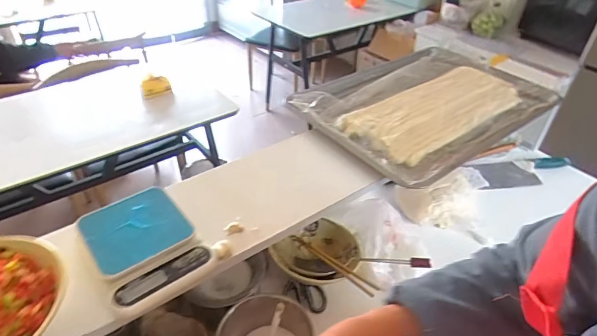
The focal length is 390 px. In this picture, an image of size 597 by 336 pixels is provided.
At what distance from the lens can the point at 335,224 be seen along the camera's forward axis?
2.851 feet

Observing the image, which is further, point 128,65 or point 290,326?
point 128,65

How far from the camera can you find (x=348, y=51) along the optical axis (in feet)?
8.203

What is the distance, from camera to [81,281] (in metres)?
0.564

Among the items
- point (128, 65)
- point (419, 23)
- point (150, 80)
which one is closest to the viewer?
point (150, 80)

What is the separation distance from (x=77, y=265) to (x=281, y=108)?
1.849 metres

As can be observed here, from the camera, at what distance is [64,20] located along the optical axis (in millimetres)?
2382

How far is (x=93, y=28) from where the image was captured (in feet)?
7.945

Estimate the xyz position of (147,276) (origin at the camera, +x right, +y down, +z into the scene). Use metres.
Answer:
(-0.198, 0.141, 0.513)

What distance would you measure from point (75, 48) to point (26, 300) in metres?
1.711

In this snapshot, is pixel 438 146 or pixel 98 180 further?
pixel 98 180

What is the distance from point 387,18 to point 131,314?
2.058 metres

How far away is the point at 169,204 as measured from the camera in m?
0.590

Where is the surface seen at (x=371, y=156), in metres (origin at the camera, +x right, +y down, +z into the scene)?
(0.133, -0.020, 0.716)

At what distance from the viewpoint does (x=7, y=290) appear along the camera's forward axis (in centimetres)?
42.9

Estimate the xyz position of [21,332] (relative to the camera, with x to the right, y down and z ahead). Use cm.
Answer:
(-29.0, 17.3, 41.1)

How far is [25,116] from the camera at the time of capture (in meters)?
1.567

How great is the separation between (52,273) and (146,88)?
102.7 centimetres

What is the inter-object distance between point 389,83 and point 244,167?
0.458 meters

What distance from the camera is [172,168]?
6.396ft

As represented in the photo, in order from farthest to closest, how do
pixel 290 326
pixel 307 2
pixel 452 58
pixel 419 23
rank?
pixel 307 2
pixel 419 23
pixel 452 58
pixel 290 326

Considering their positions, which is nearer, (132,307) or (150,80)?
(132,307)

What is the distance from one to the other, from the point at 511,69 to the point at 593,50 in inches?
17.39
